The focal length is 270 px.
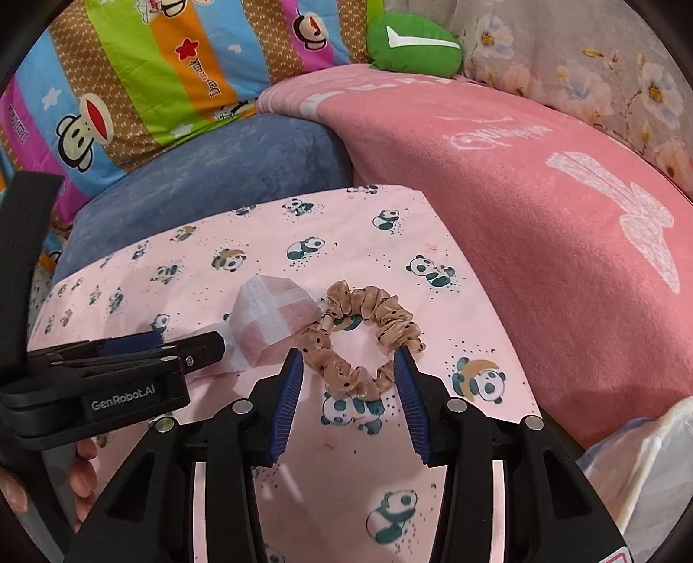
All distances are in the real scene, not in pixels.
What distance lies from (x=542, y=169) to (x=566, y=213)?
0.07m

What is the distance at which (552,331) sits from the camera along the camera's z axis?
222mm

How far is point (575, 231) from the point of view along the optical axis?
0.17m

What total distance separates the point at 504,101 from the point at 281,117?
547mm

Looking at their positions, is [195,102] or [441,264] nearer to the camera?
[441,264]

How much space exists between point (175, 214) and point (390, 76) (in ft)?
2.17

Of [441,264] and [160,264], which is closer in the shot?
[441,264]

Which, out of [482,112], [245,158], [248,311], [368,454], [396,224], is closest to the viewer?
[368,454]

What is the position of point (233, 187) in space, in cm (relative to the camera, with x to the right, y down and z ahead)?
(-20.9, -18.9, 43.2)

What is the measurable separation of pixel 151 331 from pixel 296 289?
0.425 feet

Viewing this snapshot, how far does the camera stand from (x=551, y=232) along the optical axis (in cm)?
18.7

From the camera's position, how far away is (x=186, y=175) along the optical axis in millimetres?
424

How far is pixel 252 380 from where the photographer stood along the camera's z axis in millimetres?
151

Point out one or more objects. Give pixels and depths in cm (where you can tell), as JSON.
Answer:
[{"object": "striped monkey-print cover", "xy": [151, 65]}, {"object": "green pillow", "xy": [411, 43]}, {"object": "blue cushion", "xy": [208, 182], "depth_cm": 40.8}, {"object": "pink blanket", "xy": [541, 208], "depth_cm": 18.9}, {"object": "grey floral cover", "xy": [606, 65]}]

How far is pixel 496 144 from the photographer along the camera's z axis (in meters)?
0.24

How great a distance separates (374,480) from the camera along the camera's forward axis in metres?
0.11

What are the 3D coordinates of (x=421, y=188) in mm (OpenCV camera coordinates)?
(96, -135, 325)

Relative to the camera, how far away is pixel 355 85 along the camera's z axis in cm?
50.3
